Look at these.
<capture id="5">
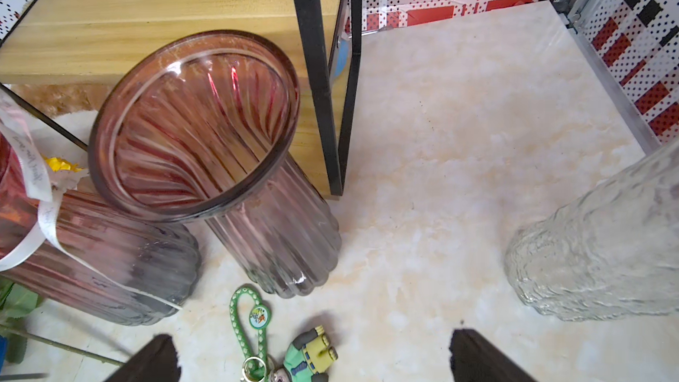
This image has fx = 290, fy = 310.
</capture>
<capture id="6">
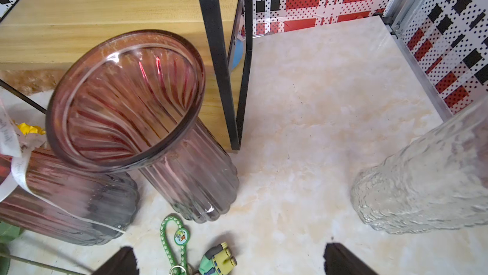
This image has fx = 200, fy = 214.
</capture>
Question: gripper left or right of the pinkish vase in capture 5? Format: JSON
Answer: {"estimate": "right"}

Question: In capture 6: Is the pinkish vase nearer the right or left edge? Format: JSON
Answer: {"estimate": "left"}

